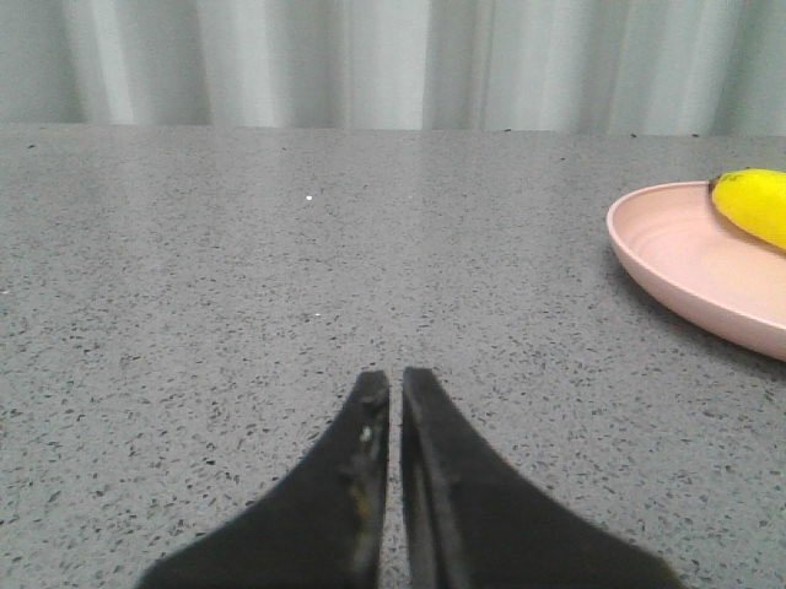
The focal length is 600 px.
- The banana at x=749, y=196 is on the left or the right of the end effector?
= right
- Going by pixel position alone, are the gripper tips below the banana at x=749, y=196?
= yes
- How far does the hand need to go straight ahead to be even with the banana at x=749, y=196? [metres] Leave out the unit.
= 0.25
